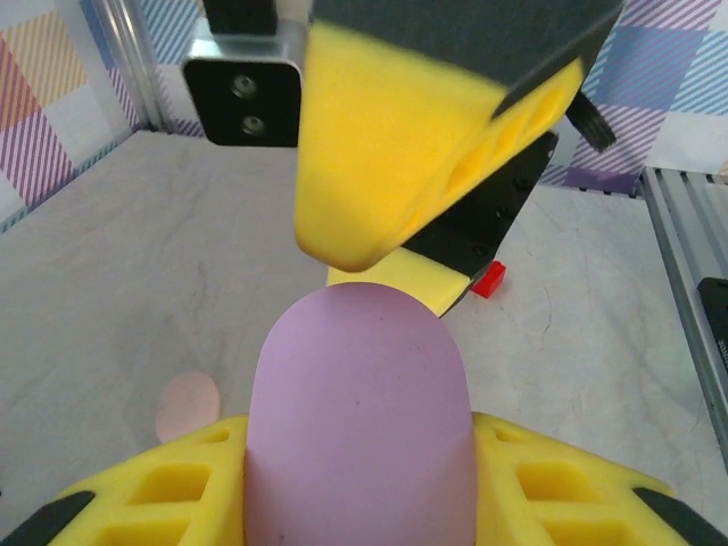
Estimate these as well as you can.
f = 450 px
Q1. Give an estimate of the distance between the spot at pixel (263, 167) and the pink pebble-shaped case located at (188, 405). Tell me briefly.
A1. 14.3in or so.

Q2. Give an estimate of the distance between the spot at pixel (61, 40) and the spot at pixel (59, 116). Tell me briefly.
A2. 3.7in or so.

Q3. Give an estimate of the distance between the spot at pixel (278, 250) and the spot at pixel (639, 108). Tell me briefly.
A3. 18.5in or so.

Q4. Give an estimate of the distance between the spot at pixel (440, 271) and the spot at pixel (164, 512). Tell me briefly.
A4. 5.1in or so.

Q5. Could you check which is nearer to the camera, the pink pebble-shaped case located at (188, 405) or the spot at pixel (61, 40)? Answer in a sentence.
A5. The pink pebble-shaped case located at (188, 405) is closer to the camera.

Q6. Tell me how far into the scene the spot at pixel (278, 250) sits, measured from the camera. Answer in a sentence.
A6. It's roughly 18.6in from the lens.

